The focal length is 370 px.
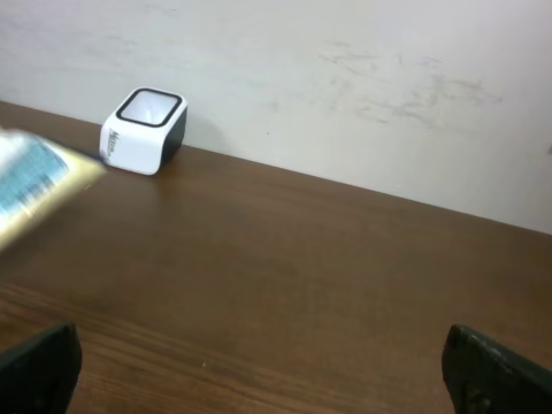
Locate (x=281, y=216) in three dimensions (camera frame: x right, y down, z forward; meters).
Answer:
(0.006, 0.013, 0.499)

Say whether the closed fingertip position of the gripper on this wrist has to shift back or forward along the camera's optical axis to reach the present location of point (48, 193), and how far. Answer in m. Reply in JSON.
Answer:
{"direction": "forward", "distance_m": 0.157}

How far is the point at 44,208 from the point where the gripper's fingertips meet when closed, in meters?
0.23

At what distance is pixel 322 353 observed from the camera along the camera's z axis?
12.40 inches

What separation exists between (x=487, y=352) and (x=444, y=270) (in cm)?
42.4

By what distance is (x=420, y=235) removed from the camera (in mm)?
536

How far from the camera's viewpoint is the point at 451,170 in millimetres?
609

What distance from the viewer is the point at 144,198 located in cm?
46.8

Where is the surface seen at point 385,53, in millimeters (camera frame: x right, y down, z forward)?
(158, -222, 544)

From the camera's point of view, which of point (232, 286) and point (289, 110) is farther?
point (289, 110)

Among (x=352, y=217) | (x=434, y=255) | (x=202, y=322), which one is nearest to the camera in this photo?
(x=202, y=322)

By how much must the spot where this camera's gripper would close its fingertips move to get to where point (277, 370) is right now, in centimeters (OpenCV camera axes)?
(0.5, 9.3, 19.6)

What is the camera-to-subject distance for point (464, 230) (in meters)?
0.58

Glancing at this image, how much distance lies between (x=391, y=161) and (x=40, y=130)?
0.57 metres

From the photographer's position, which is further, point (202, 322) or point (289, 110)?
point (289, 110)

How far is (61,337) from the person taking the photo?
3.34 inches

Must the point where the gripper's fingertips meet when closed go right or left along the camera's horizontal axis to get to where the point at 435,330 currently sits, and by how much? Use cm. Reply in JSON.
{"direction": "right", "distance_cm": 16.0}

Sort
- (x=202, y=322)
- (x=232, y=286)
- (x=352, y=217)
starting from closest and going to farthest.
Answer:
(x=202, y=322) < (x=232, y=286) < (x=352, y=217)

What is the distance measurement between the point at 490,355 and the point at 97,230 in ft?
1.29

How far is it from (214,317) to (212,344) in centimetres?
2.8

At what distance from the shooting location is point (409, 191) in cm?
63.5

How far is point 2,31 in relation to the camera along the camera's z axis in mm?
601

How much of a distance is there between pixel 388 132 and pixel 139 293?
0.45 metres

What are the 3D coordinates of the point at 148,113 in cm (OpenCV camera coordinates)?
(-18.4, -13.6, 53.2)

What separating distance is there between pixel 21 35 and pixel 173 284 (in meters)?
0.55

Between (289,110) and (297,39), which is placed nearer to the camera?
(297,39)

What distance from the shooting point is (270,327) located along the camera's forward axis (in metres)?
0.33
